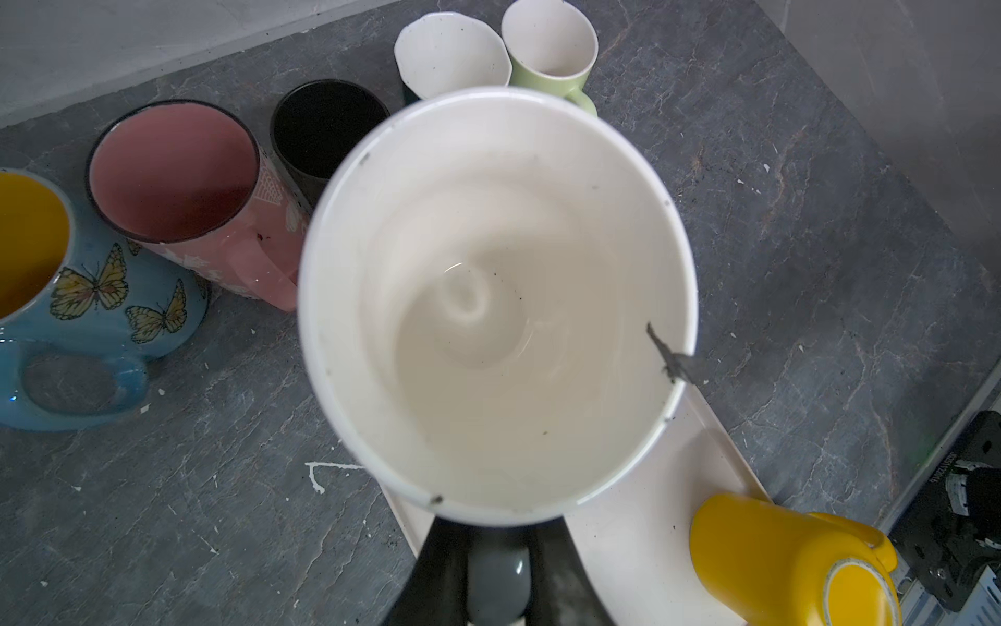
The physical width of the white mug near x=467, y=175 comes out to 7.8 centimeters.
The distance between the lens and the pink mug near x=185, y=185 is 23.8 centimeters.
